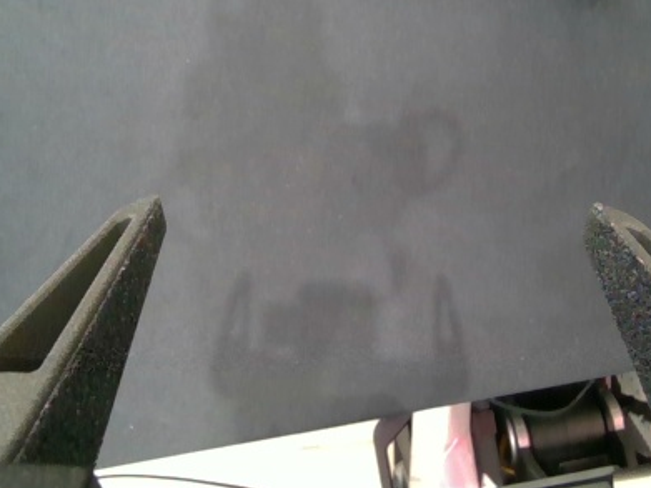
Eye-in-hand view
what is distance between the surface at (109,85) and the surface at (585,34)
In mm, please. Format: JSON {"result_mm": 271}
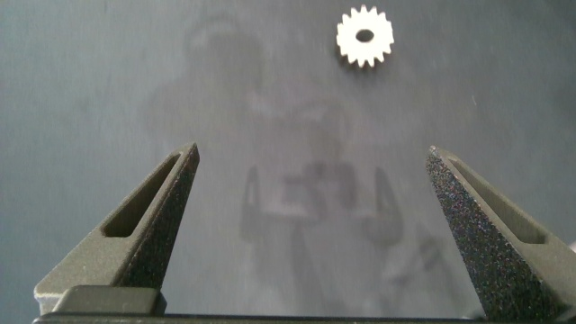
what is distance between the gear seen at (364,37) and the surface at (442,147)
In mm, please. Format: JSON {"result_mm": 110}
